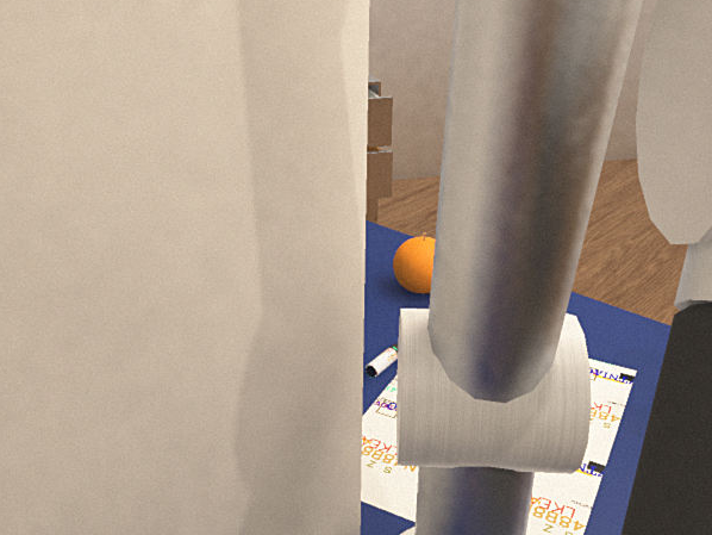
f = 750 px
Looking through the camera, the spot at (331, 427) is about 48 cm away.
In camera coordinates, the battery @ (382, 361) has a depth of 76 cm.
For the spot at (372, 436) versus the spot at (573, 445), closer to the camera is the spot at (573, 445).
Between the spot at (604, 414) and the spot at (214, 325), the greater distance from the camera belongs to the spot at (604, 414).
